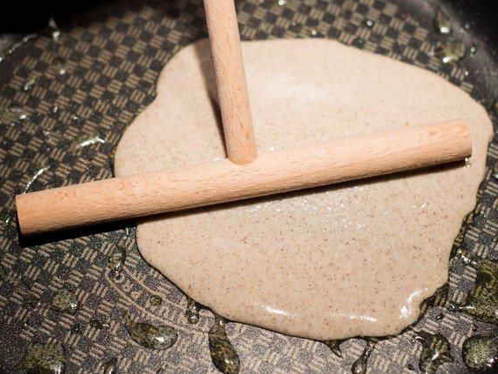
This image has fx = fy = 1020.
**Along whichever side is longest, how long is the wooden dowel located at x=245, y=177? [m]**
About 0.175 m.

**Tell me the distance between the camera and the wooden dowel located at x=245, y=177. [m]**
About 0.388 m.

